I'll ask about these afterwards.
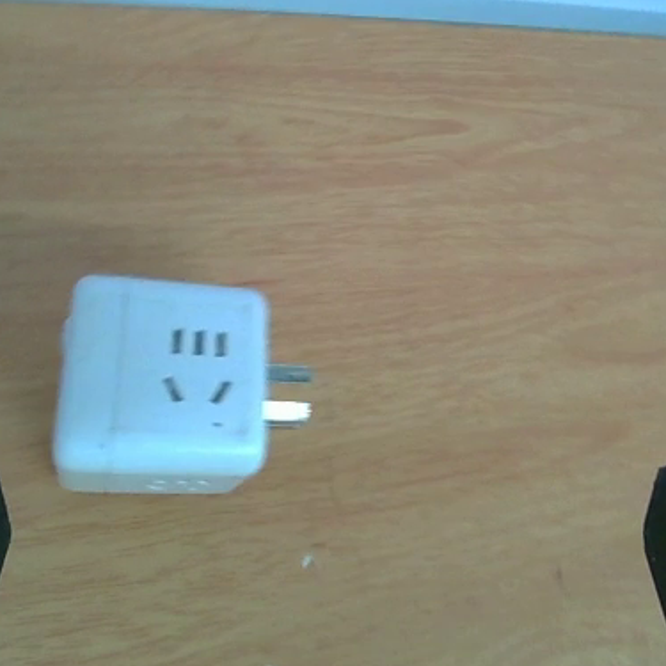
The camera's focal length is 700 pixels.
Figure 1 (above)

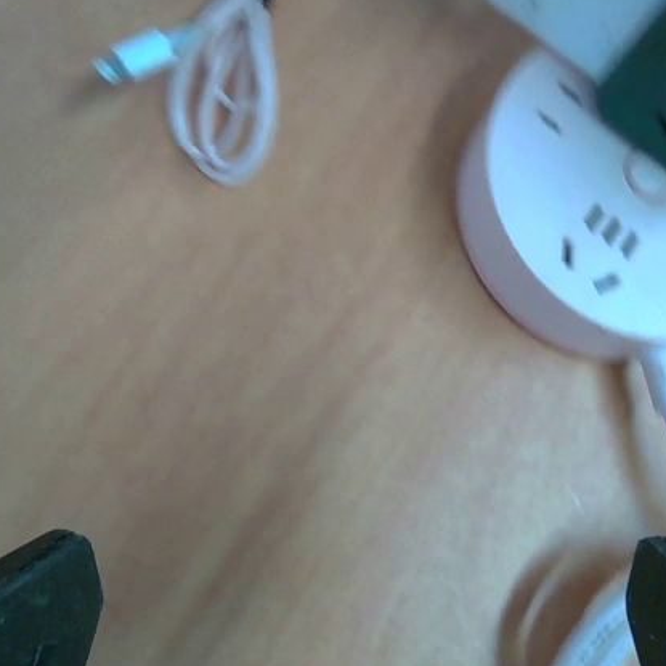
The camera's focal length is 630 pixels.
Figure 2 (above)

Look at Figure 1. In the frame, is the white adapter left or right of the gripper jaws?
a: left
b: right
a: left
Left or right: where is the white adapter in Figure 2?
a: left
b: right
b: right
